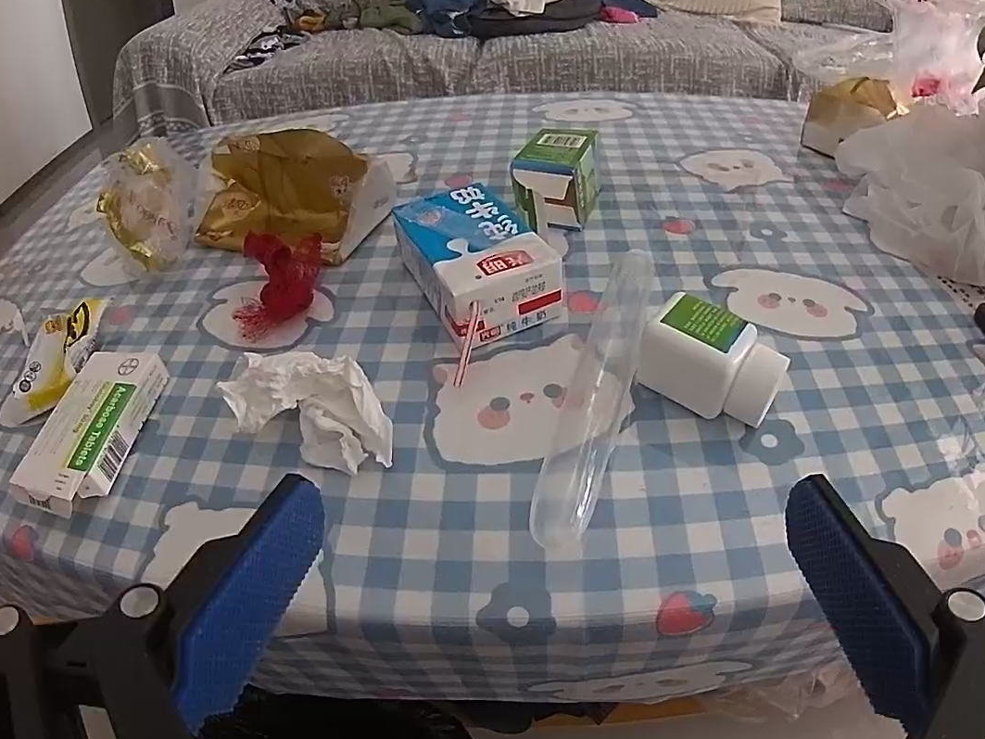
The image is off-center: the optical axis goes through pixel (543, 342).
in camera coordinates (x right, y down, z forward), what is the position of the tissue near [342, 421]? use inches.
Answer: (-4.0, 1.8, 9.8)
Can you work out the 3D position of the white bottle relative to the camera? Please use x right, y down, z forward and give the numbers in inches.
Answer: (2.6, 0.6, 10.0)
